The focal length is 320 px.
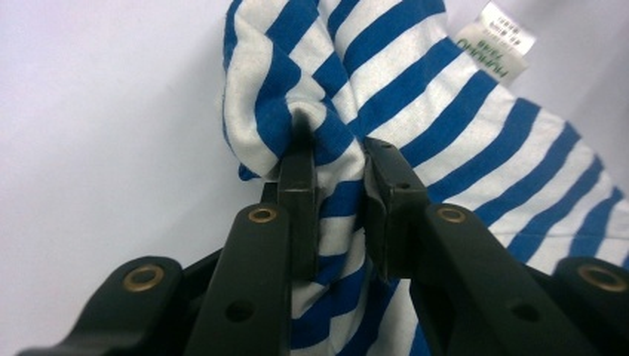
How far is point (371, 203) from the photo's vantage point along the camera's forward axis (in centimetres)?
8.8

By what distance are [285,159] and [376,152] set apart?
2.8cm

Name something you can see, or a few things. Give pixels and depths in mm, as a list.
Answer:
- striped cloth [445, 104]: 112 mm

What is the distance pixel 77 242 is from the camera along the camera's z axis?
11.3cm

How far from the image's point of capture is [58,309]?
0.11 m

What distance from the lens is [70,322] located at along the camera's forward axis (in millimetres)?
108

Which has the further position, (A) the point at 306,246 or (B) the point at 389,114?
(B) the point at 389,114

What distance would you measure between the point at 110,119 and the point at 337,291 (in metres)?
0.11

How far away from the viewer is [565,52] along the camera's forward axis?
15.6cm

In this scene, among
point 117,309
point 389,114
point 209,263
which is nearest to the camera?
point 117,309

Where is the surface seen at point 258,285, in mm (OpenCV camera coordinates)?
(-10, 18, 55)

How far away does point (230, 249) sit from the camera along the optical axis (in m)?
0.06

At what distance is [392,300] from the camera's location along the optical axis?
0.10 meters

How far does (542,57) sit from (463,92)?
0.07 meters

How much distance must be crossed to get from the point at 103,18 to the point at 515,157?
0.17 metres

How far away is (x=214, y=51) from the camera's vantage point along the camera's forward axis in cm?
13.3

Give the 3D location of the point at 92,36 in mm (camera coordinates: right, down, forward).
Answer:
(-89, -57, 128)
